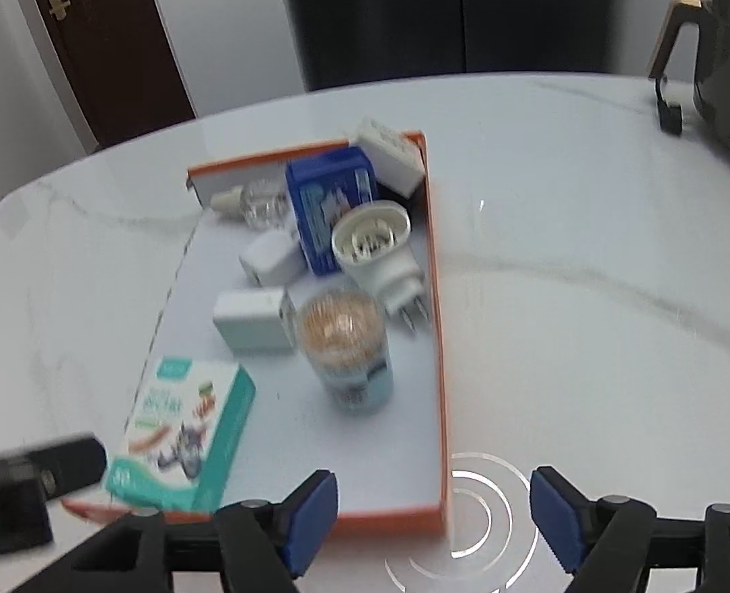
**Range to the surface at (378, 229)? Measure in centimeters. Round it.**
35

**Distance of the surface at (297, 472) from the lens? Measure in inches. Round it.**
11

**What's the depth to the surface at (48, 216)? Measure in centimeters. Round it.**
60

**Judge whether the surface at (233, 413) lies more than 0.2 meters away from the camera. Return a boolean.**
true

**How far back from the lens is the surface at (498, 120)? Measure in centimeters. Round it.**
52

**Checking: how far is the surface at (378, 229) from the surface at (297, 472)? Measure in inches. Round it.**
7

